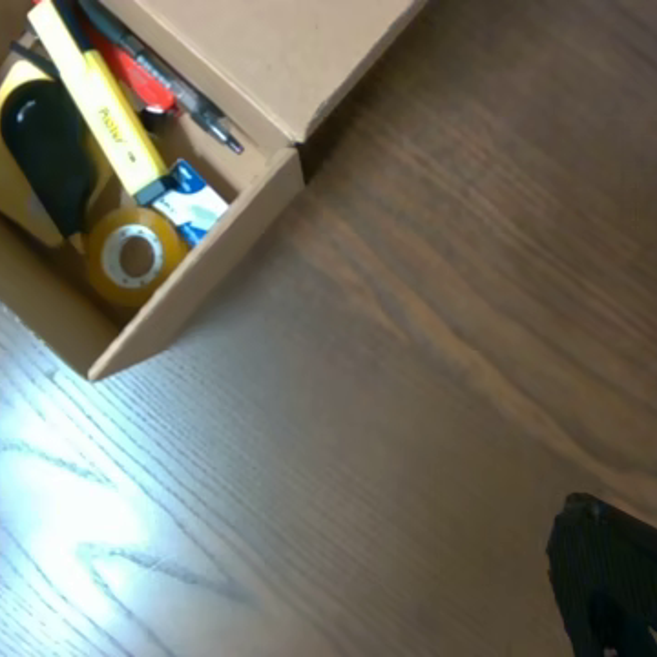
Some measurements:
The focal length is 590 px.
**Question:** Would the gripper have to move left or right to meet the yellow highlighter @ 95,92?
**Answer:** left

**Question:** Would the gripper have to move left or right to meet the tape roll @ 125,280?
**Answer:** left

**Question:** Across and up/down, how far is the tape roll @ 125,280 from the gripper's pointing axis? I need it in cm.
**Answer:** 7.8 centimetres to the left, 4.5 centimetres down

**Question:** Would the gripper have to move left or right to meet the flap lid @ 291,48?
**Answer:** right

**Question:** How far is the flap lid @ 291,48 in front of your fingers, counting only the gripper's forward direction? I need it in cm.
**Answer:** 18.6 centimetres

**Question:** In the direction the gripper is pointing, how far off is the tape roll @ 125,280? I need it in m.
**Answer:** 0.244 metres

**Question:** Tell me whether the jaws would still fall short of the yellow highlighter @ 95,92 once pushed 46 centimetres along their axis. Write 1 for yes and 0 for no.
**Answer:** 0

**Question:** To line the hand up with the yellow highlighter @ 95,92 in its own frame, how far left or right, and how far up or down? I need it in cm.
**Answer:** 9.0 centimetres to the left, 5.4 centimetres up

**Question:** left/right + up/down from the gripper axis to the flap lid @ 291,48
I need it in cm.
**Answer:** 1.1 centimetres to the right, 7.4 centimetres up

